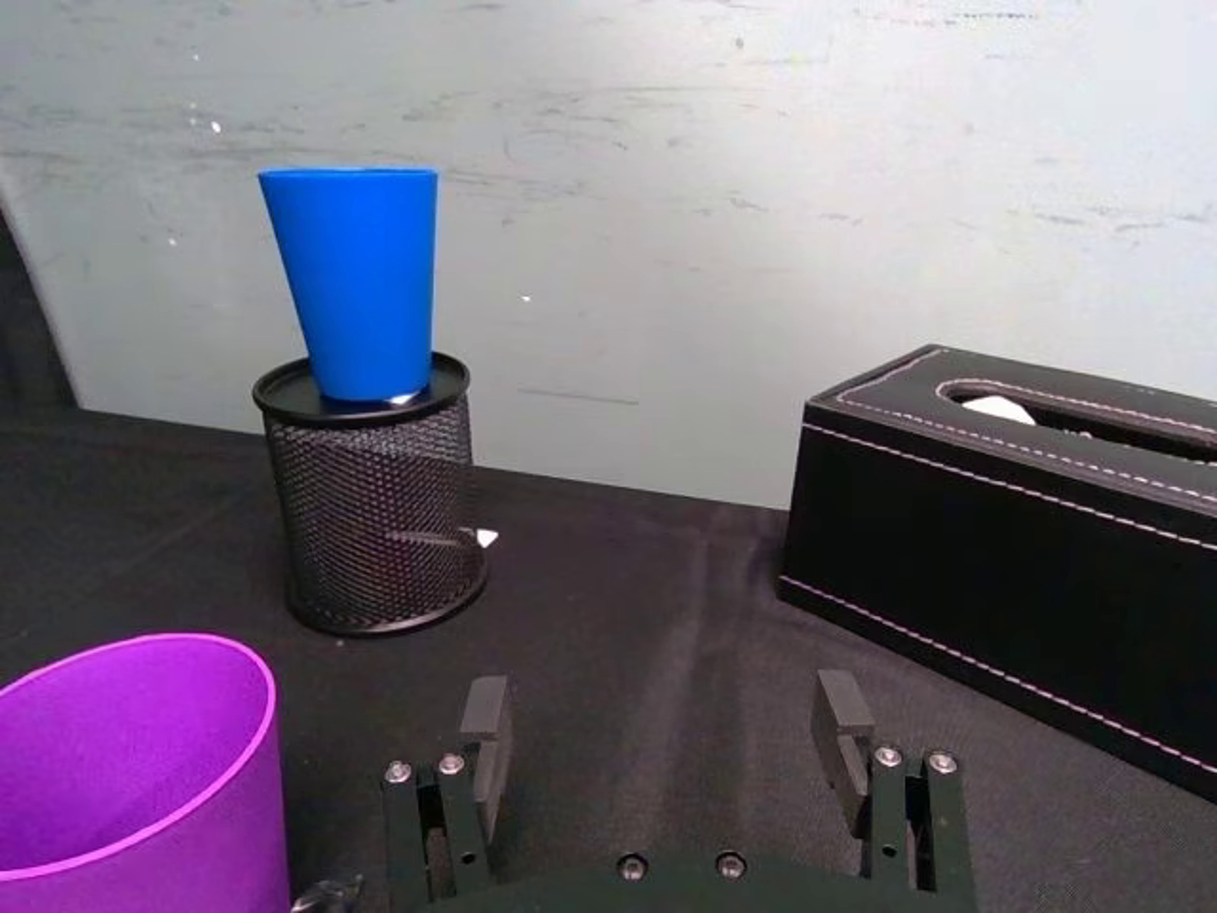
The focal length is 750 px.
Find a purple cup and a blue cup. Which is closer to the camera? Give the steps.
Purple cup: pixel (134, 778), depth ≈ 18.2 cm
Blue cup: pixel (356, 284), depth ≈ 26.3 cm
Compare the depths: 18.2 < 26.3
Closer: purple cup
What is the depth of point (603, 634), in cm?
31.4
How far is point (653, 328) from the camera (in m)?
0.67
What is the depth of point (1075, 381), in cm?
33.7
